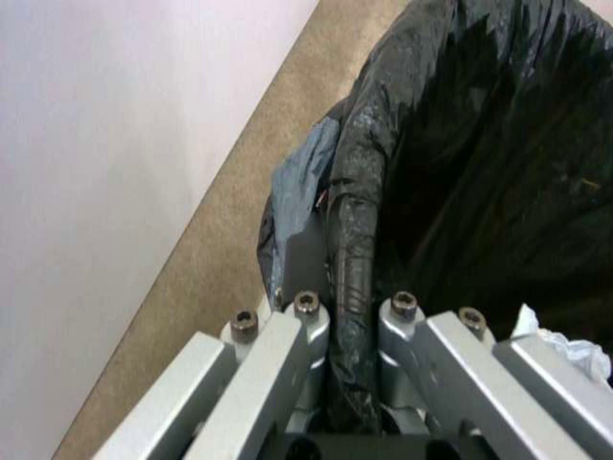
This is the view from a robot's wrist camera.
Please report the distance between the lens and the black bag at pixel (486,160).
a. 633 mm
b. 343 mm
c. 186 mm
c
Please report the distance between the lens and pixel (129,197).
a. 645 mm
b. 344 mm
b
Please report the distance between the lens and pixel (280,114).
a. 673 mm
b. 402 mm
a
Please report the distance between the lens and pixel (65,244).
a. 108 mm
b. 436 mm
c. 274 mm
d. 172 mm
c
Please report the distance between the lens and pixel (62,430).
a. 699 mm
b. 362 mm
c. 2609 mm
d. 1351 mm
b
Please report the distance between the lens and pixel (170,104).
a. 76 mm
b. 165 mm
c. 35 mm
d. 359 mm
d
